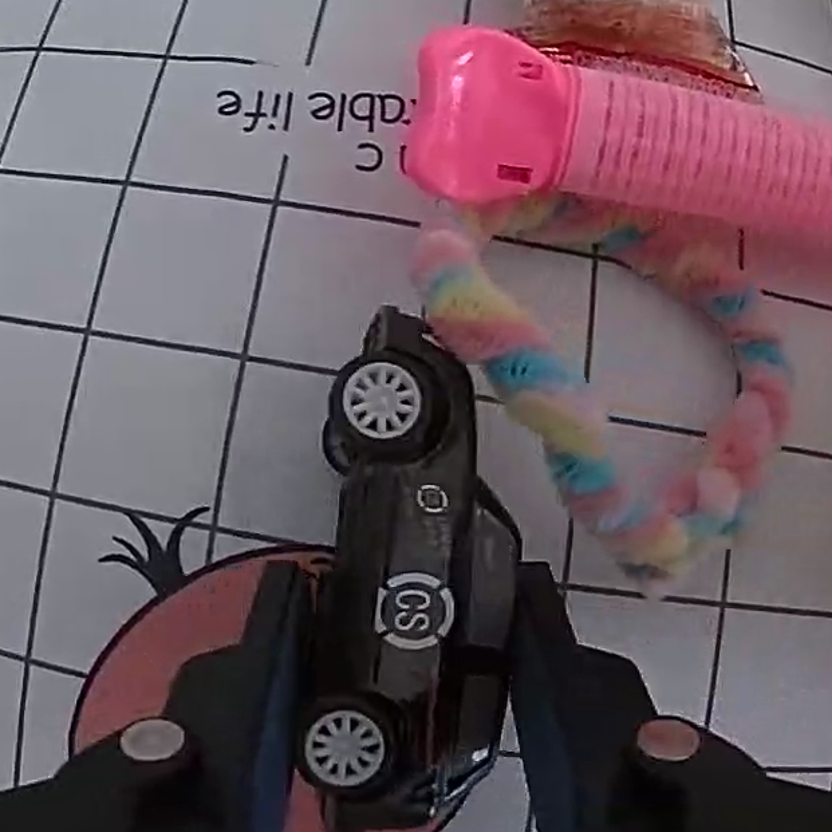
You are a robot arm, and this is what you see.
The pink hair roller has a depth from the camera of 12 cm.
